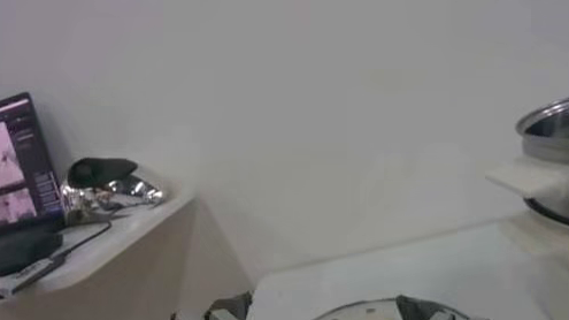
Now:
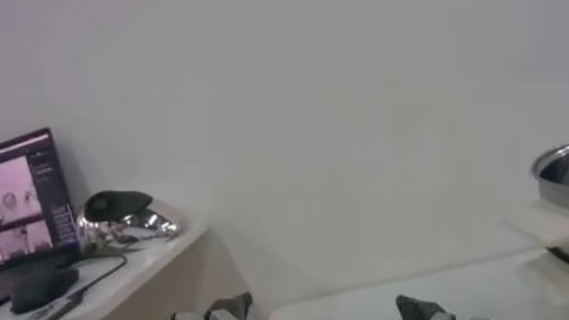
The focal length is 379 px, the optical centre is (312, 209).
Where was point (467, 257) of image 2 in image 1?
[453, 224]
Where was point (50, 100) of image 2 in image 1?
[28, 64]
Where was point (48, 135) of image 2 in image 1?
[28, 100]
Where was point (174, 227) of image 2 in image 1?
[160, 194]
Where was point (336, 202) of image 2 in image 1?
[323, 169]
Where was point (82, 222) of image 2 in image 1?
[66, 190]
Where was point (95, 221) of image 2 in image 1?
[80, 188]
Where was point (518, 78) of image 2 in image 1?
[508, 43]
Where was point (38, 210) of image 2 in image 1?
[20, 177]
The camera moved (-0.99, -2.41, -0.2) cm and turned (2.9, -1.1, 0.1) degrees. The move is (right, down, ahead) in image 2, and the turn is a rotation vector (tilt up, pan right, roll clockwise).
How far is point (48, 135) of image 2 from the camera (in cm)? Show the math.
In image 1: (28, 100)
Lens distortion: small
Corrected for the turn = (28, 100) rotated by (-2.9, 1.1, -0.1) degrees = (43, 122)
Disparity in y = 122 - 135 = -13 px
Pixels from centre = 122 - 209 = -87 px
Depth = (focal length · move down - pixels from centre · move ahead) / disparity = (379 · (-2.41) - (-87) · (-0.2)) / (-13) = (-913.39 - 17.4) / (-13) = -930.79 / (-13) = 71.6 cm
